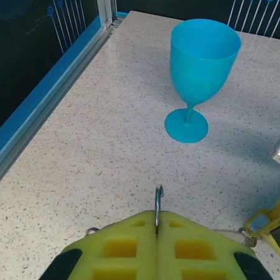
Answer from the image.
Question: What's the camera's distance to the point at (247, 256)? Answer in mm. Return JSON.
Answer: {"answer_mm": 61}

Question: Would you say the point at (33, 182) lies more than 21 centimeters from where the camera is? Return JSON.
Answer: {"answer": true}

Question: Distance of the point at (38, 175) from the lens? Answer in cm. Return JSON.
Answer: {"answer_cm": 36.3}

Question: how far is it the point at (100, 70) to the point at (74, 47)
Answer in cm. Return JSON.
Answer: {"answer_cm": 12.4}

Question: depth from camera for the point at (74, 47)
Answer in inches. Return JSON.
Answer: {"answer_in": 22.4}

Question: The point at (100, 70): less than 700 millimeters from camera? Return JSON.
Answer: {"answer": true}

